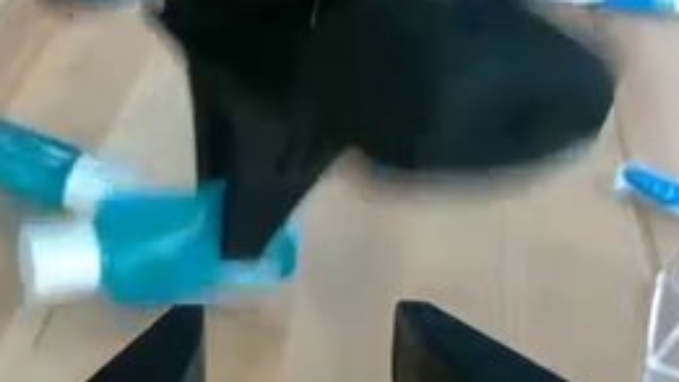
camera depth of the spot at pixel (558,68) - 0.18 m.
the spot at pixel (225,255) camera distance - 0.26 m.
the spot at pixel (219,152) / the spot at pixel (558,68) distance - 0.12 m.
more distant: the spot at pixel (261,100) or the spot at pixel (607,175) - The spot at pixel (607,175).
true distance the spot at pixel (599,201) to the spot at pixel (607,175) - 0.02 m.
